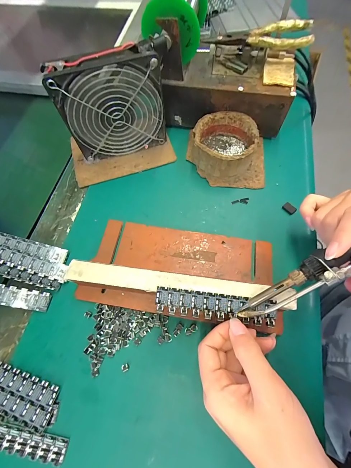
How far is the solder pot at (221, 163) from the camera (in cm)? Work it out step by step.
Endpoints: (186, 151), (263, 151)
True size ≈ 10.5 cm
Size in the image = 263 - 186 = 77 px
Focal length ≈ 220 px
Depth = focal length × true size / size in the image = 220 × 10.5 / 77 = 30.0 cm
